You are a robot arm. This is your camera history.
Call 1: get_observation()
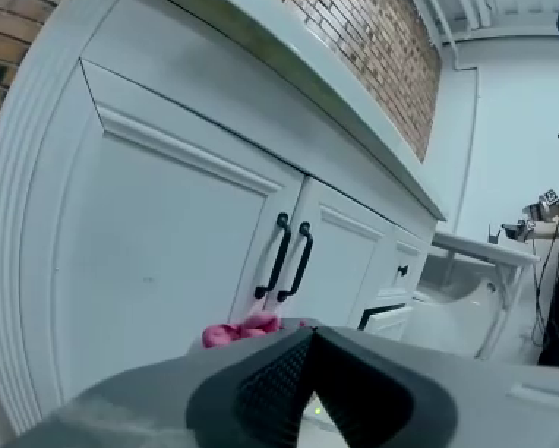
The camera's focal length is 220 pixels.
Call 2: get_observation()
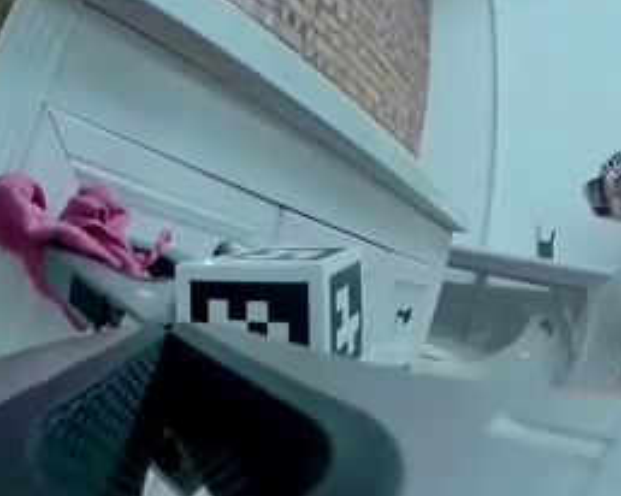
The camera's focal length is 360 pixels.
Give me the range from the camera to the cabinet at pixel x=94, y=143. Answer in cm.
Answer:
Measured from the camera, the cabinet at pixel x=94, y=143 is 23.6 cm away.
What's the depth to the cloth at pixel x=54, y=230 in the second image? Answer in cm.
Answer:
The distance from the camera to the cloth at pixel x=54, y=230 in the second image is 18.9 cm.
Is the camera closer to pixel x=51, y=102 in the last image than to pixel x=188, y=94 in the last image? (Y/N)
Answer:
Y
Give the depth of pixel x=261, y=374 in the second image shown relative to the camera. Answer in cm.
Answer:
Pixel x=261, y=374 in the second image shown has a depth from the camera of 8.9 cm.
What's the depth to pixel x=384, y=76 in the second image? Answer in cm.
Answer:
In camera coordinates, pixel x=384, y=76 in the second image has a depth of 153.8 cm.
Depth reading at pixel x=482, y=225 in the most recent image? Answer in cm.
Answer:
From where the picture was taken, pixel x=482, y=225 in the most recent image is about 177.1 cm away.
